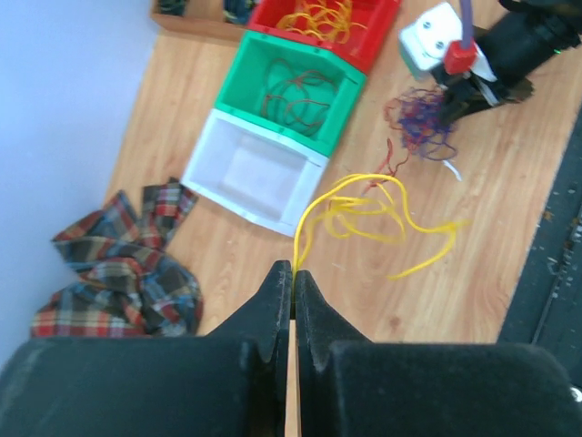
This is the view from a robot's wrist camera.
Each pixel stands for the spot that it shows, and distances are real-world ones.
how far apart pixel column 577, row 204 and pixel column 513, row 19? A straight line from pixel column 577, row 204 to pixel column 513, row 19 would be 23.9 centimeters long.
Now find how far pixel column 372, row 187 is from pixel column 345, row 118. The distance separating pixel column 345, row 118 and pixel column 372, row 187 is roughly 10.0 centimeters.
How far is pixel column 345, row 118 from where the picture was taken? The depth of pixel column 345, row 118 is 53.6 centimeters.
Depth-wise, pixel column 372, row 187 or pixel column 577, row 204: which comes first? Measured from the camera, the closer of pixel column 372, row 187 and pixel column 577, row 204 is pixel column 577, row 204.
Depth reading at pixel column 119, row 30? From the lens, pixel column 119, row 30 is about 68.8 centimeters away.
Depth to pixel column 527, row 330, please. From where the picture was taken, pixel column 527, row 330 is about 44.9 centimeters away.
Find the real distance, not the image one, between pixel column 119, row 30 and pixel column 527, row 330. The straight-line distance between pixel column 119, row 30 and pixel column 527, row 330 is 77.4 centimeters.
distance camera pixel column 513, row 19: The depth at pixel column 513, row 19 is 32.2 centimeters.
